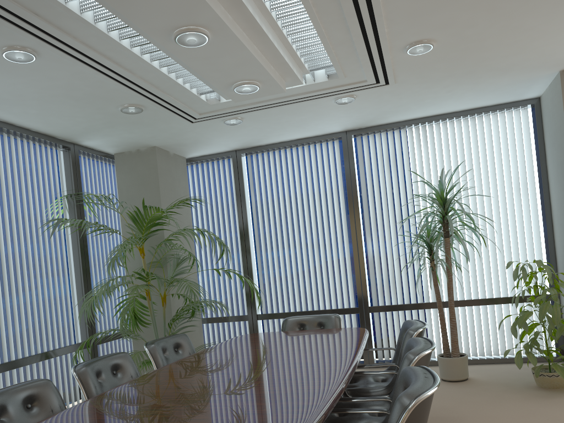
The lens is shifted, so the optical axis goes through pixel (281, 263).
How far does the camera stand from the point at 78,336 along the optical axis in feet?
18.1

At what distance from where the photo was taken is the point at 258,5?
3.02 metres

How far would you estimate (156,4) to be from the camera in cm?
256

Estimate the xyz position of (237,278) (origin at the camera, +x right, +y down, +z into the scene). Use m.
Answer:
(-0.62, 0.21, 6.78)

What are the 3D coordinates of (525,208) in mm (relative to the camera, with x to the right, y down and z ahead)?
(2874, -647, 5741)

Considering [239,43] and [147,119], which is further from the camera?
[147,119]

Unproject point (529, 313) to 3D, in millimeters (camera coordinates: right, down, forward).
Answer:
(2298, 464, 4509)

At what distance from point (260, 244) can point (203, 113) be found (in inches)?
88.1

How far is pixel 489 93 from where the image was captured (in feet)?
17.2

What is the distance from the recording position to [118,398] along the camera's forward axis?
2.79m

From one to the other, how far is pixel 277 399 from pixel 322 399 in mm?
234

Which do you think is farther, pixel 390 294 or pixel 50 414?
pixel 390 294

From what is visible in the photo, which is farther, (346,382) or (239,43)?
(239,43)

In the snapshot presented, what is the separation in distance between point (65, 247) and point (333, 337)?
10.7 ft

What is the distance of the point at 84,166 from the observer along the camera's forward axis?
5933mm

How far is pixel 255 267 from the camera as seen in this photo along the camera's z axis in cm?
672

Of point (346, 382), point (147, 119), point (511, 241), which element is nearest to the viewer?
point (346, 382)

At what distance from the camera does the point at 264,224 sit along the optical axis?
264 inches

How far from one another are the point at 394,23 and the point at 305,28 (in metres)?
0.63

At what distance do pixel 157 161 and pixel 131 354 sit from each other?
8.31 feet

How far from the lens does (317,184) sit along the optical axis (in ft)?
21.0

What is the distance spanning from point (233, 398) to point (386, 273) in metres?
4.02

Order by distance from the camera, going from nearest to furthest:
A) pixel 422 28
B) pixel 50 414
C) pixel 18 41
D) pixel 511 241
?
pixel 50 414
pixel 18 41
pixel 422 28
pixel 511 241
